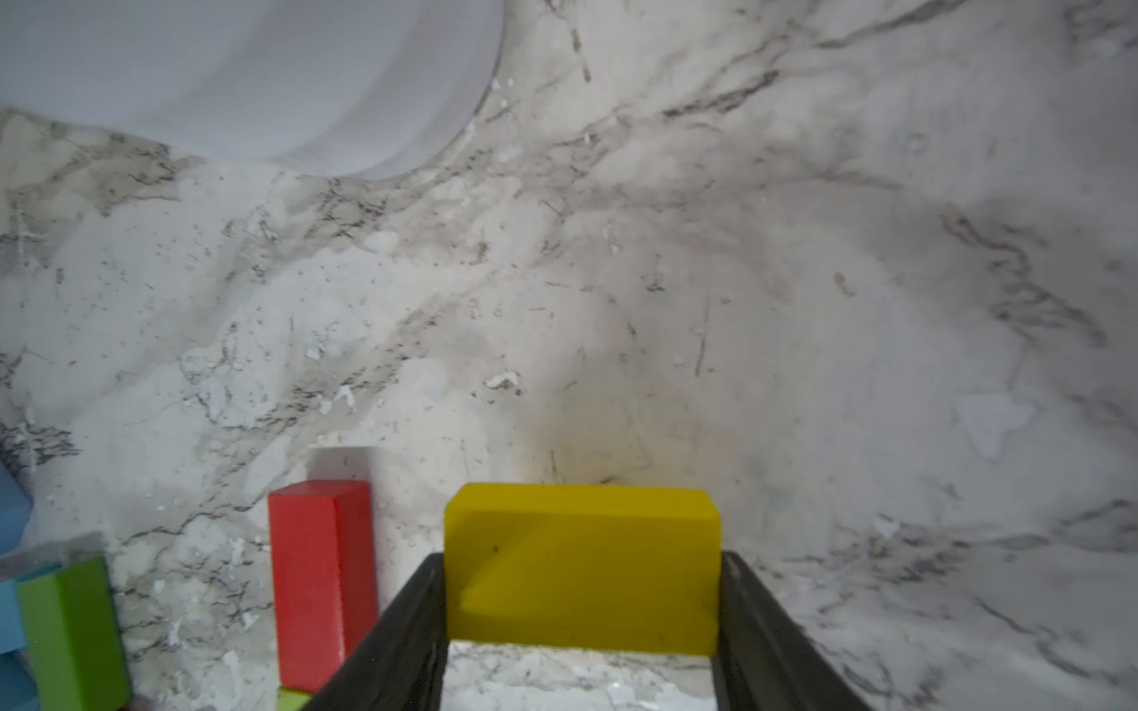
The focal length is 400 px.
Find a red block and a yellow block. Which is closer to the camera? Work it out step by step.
Red block: pixel (317, 512), depth ≈ 12.7 cm
Yellow block: pixel (575, 566), depth ≈ 8.5 cm
Compare the depths: 8.5 < 12.7
Answer: yellow block
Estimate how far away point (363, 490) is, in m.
0.136
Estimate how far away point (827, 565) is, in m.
0.105
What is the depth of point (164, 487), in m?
0.166
